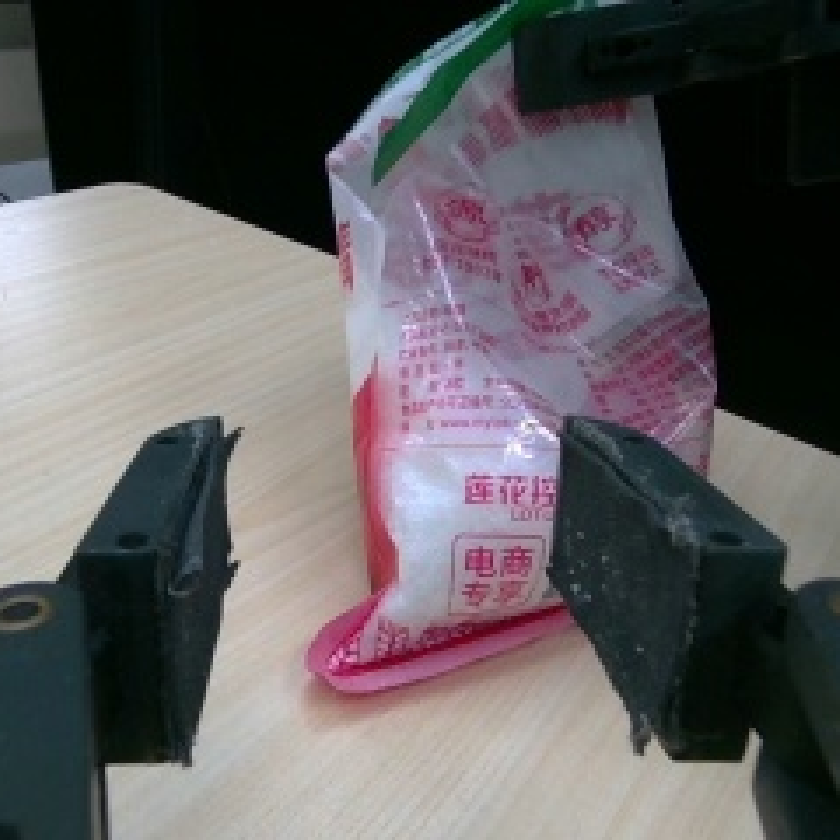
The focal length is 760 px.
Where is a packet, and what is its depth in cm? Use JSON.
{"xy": [526, 299], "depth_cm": 22.5}
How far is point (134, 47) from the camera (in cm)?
120.7
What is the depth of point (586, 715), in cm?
20.8
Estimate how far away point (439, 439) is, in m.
0.216
